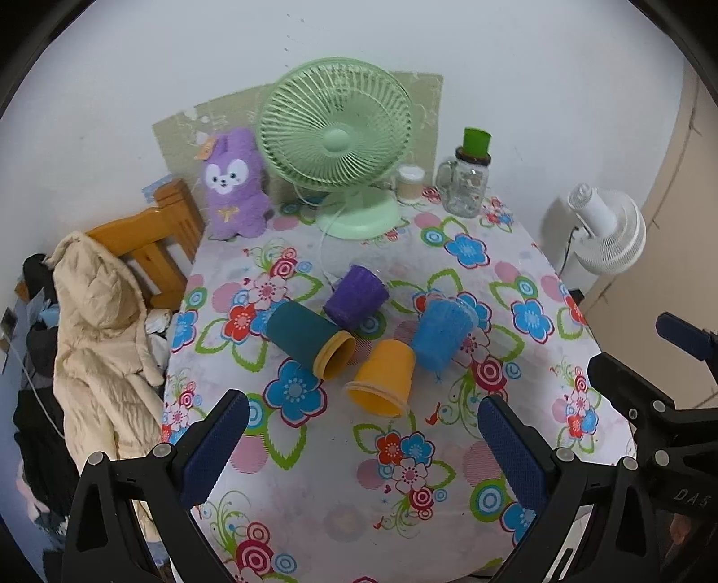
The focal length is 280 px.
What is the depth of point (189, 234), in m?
0.539
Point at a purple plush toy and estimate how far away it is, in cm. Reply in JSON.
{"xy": [238, 201], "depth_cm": 45.9}
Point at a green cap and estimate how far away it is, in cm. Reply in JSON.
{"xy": [477, 140], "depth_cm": 40.3}
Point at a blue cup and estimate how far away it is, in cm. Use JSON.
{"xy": [447, 320], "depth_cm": 32.1}
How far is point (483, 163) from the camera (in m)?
0.429
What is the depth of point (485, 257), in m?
0.466
